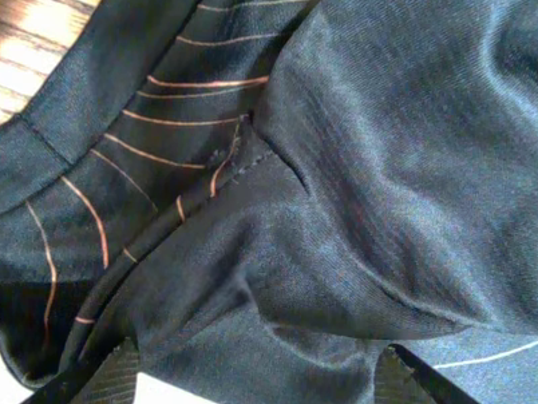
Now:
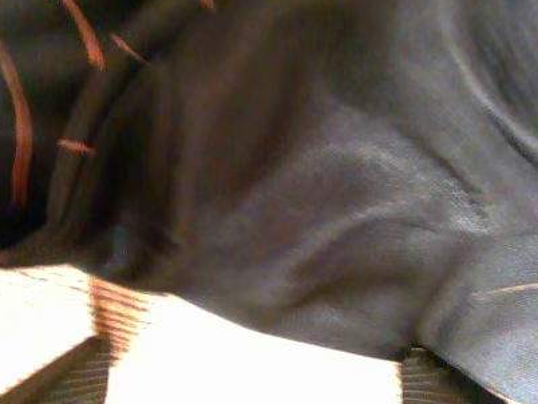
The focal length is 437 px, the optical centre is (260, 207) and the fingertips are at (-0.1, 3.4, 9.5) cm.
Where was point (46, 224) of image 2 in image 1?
[64, 352]
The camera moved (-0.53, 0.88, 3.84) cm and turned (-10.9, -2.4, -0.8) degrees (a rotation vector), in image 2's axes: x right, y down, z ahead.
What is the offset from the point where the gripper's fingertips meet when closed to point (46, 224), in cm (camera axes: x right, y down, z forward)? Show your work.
In image 1: (64, 352)
Lens distortion: small
Corrected for the turn = (64, 352) rotated by (10.9, 2.4, 0.8) degrees = (92, 260)
Disparity in x = 92 - 46 = 46 px
Pixels from centre = 92 - 260 = -168 px
Depth = (focal length * move right - pixels from centre * move ahead) / disparity = (437 * (-0.53) - (-168) * 3.84) / 46 = (-231.61 - (-645.12)) / 46 = 413.51 / 46 = 9.0 cm
Right of the camera = (x - centre x) * depth / focal length = (46 - 260) * 9.0 / 437 = -4.4 cm
Down from the camera = (y - centre y) * depth / focal length = (224 - 207) * 9.0 / 437 = 0.4 cm
From the fingertips = (right, down, depth) - fingertips = (-4.4, 0.4, 9.0) - (-0.1, 3.4, 9.5) = (-4.3, -3.0, -0.5) cm
Between the fingers? no
